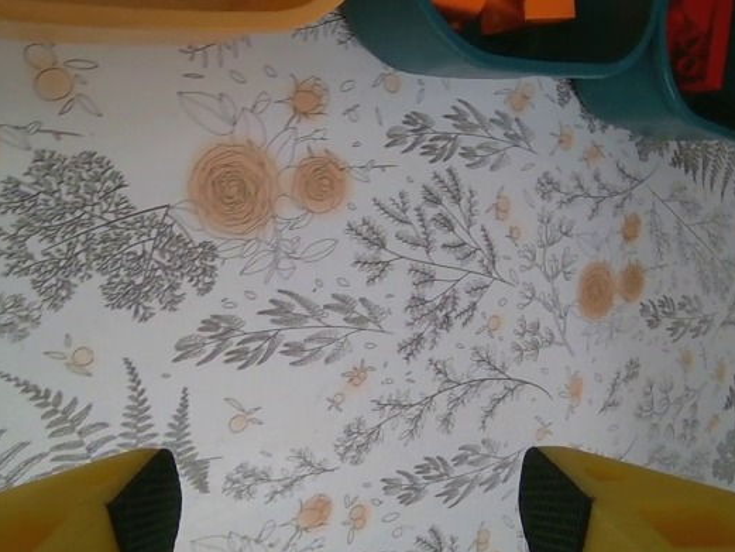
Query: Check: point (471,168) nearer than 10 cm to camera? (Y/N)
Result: N
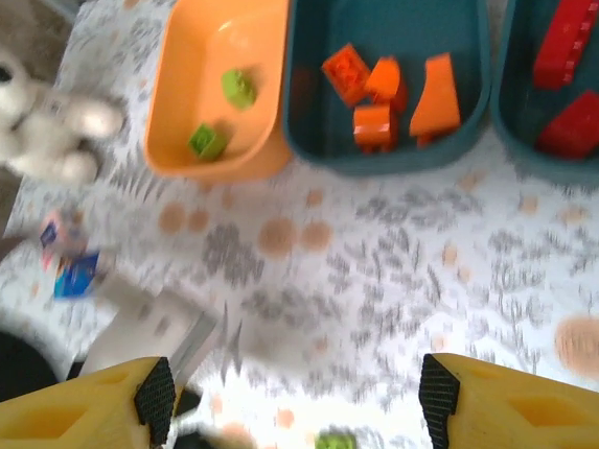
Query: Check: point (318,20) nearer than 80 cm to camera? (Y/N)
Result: Y
